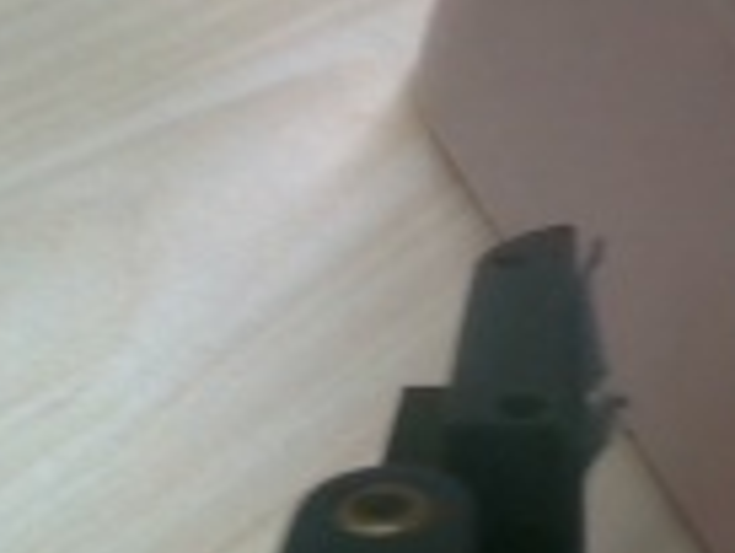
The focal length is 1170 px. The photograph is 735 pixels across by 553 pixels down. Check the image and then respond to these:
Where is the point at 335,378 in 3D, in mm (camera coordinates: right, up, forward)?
(-5, -19, 225)

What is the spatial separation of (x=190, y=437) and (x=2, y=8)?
88 mm

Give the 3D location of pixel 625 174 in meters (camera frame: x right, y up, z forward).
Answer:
(0.038, 0.015, 0.166)

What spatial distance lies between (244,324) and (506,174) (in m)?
0.058

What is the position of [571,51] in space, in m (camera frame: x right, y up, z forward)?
(0.029, 0.032, 0.160)

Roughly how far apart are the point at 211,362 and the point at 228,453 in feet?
0.056

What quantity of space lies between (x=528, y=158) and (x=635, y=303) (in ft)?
0.100

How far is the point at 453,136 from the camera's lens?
8.72 inches

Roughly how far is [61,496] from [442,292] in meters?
0.077

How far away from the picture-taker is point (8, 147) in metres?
0.227

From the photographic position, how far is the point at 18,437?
0.712 feet

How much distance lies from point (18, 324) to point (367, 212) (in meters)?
0.066

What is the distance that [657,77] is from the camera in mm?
144

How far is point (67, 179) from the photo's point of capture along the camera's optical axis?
0.745 ft

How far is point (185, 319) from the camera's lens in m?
0.224

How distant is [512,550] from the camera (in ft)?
0.250

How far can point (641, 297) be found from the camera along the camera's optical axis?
18.3 cm

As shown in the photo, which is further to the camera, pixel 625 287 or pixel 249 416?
pixel 249 416

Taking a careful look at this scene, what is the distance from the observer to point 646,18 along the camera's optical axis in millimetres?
138
